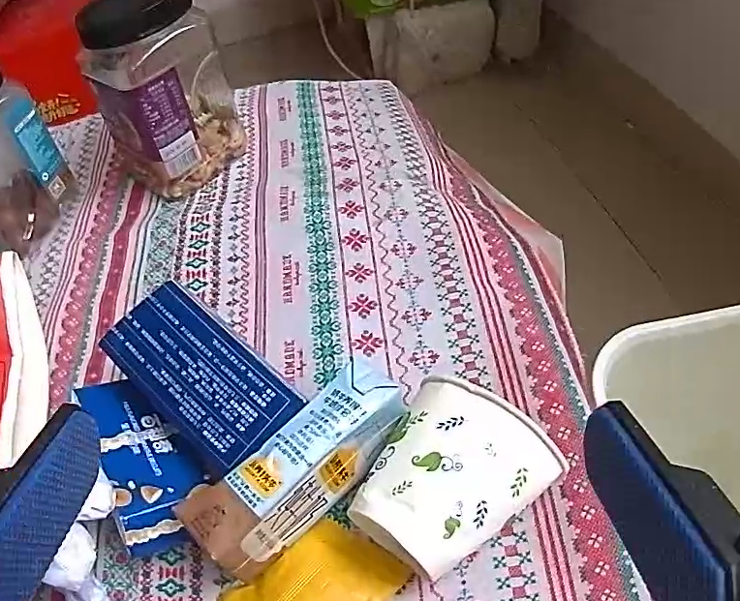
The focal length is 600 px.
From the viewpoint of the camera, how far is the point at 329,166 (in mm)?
465

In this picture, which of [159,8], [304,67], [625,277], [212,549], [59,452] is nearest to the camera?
[59,452]

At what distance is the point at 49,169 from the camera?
17.92 inches

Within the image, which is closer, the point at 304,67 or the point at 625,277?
the point at 625,277

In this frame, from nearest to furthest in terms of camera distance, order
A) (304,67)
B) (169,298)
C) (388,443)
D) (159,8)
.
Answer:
1. (388,443)
2. (169,298)
3. (159,8)
4. (304,67)

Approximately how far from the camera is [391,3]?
2.936ft

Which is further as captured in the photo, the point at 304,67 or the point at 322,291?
the point at 304,67

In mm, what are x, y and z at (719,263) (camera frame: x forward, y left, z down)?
(685, -457, -38)

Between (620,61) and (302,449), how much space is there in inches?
34.43

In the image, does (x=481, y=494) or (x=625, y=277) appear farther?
(x=625, y=277)

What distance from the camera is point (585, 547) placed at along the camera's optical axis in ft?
0.844

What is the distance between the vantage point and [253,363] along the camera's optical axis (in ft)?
0.970

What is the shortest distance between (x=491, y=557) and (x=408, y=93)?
2.867 ft

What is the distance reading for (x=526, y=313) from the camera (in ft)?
1.162

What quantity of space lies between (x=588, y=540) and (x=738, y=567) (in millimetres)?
217

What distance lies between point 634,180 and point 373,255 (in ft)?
1.871

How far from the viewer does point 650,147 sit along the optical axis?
0.844 meters

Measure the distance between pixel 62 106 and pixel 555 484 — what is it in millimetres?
972

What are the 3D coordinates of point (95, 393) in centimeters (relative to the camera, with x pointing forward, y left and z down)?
(31.5, 15.7, 5.6)

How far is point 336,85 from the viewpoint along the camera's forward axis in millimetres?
574

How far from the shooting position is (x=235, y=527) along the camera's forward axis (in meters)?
0.241

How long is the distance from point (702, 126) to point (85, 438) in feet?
2.821

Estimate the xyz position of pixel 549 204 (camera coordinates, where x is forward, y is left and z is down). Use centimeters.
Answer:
(79.3, -24.9, -12.9)
